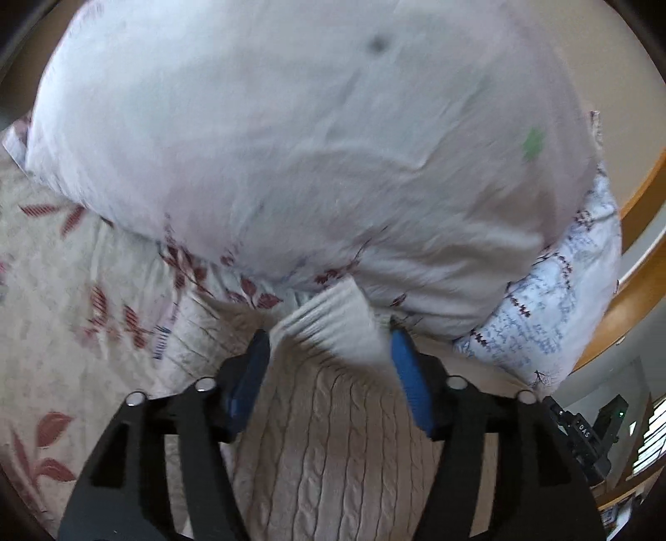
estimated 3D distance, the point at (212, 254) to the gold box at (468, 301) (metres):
Not in frame
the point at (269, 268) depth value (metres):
0.149
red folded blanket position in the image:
Not in the image
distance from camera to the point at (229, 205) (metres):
0.109
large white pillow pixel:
(291, 145)
